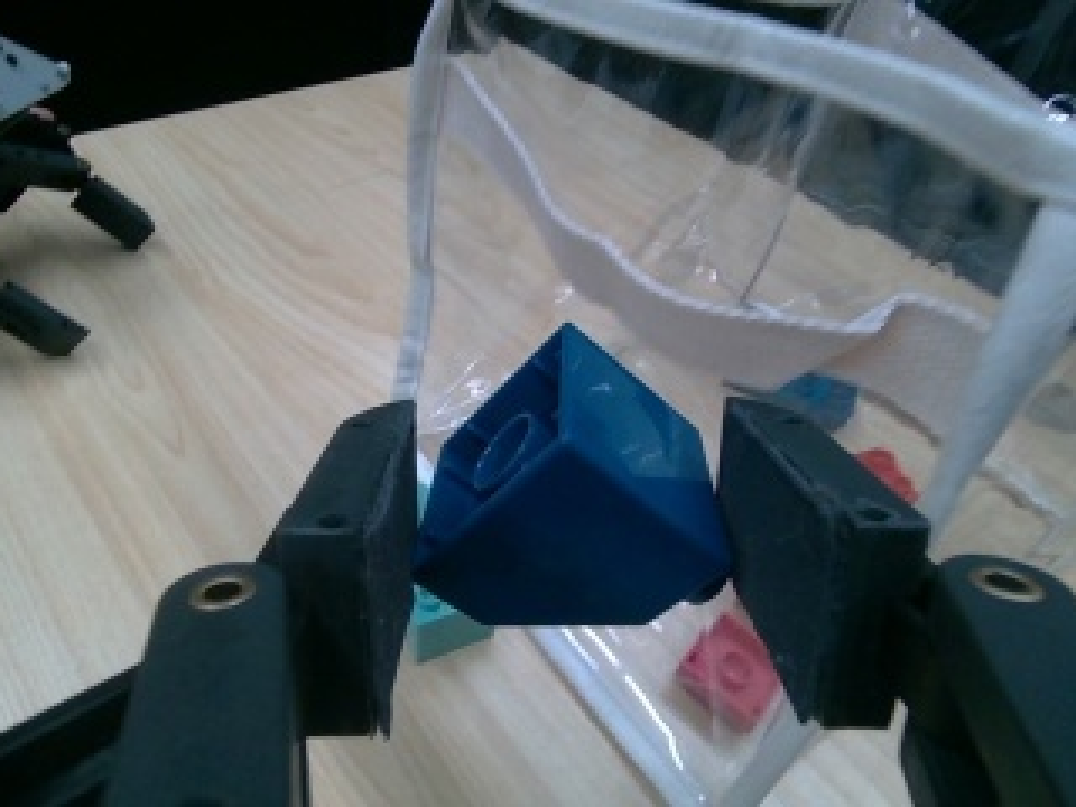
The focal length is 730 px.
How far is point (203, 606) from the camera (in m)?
0.064
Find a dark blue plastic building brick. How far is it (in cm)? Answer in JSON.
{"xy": [573, 529], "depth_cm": 9.2}
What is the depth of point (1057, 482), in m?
0.357
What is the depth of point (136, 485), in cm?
30.6
